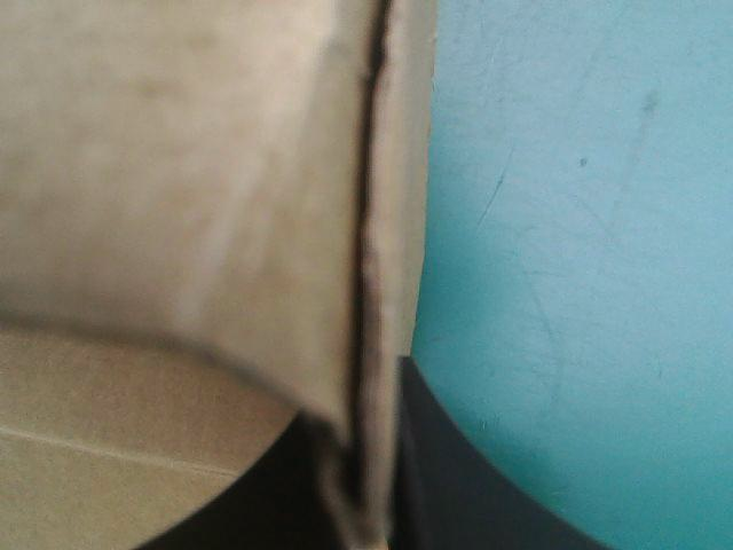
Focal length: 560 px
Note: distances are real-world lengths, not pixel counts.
Distance of the spot at (148, 433) relative to the spot at (487, 250)? 164 millimeters.
For this image, determine the depth of the spot at (529, 295). 267 millimeters.
How far does the camera sit from the spot at (625, 403)? 265 millimeters.
The spot at (184, 493) and the spot at (487, 250): which of them is farther from the lens? The spot at (487, 250).
At what distance from the camera does the spot at (148, 433) appear? 217 millimeters.
depth of the spot at (560, 368) 268 millimeters.
What distance is the spot at (660, 93) from the camera at? 252 millimeters.
how far the spot at (529, 295) from the spot at (660, 93) 106 millimeters.
